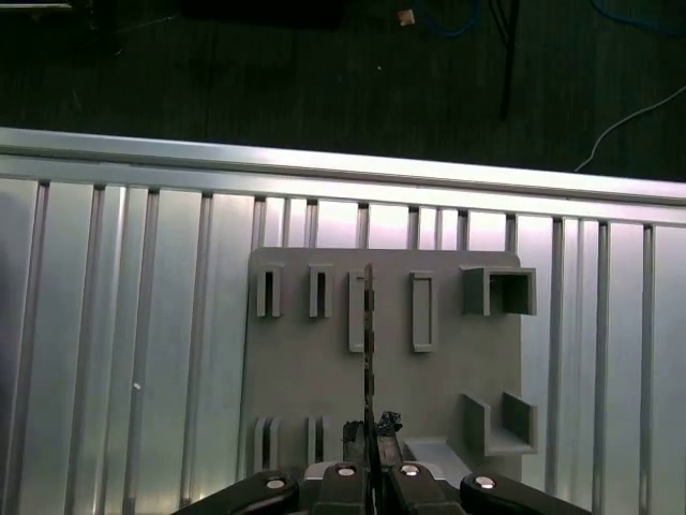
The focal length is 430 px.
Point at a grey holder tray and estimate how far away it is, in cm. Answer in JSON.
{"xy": [448, 306], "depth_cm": 32.3}
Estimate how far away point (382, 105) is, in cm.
115.9
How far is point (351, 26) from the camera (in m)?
1.168
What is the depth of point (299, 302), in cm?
31.4
